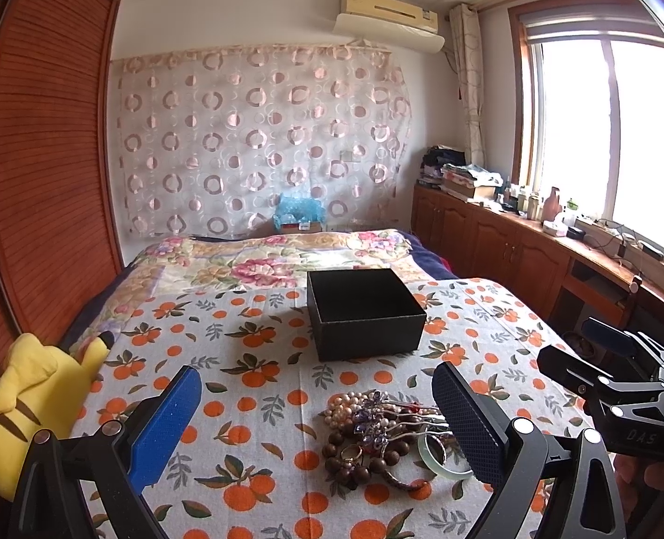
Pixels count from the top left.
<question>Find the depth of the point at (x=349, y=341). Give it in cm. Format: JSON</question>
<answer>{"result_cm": 31.4}</answer>
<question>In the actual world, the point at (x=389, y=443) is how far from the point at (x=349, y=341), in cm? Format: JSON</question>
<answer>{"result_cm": 12.9}</answer>
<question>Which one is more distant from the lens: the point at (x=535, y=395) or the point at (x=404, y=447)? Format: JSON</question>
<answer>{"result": "point at (x=535, y=395)"}</answer>
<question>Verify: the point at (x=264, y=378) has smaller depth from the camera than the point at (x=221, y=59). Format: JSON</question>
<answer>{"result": true}</answer>
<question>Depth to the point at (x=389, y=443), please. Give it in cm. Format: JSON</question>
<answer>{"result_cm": 20.7}</answer>
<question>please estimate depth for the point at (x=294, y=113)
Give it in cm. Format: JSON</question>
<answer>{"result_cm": 188.5}</answer>
